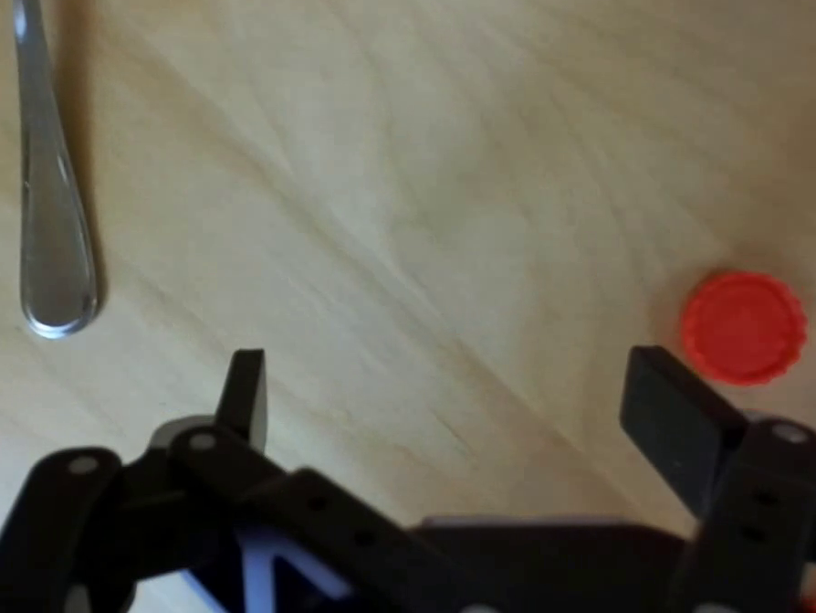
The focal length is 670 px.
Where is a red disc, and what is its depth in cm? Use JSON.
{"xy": [743, 323], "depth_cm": 18.9}
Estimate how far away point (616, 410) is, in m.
0.195
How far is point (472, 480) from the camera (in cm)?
19.7
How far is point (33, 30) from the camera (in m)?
0.202
